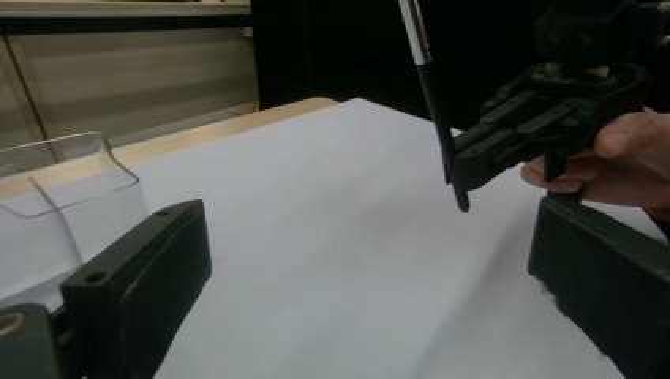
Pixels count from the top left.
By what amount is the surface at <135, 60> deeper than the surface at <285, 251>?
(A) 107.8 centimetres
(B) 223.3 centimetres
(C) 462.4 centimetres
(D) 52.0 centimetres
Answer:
A
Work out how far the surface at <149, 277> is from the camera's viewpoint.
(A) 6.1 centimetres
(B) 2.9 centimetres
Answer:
A
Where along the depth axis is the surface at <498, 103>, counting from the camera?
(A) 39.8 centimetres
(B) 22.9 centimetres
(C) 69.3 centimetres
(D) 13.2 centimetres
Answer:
B
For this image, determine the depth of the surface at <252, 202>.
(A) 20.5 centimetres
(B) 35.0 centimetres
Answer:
B
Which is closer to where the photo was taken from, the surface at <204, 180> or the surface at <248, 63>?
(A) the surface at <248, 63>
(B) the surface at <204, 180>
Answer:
B
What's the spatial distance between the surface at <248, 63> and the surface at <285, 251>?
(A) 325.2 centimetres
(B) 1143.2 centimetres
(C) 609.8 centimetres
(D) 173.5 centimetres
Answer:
D
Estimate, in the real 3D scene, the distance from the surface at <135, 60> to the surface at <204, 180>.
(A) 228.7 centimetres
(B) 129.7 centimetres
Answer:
B
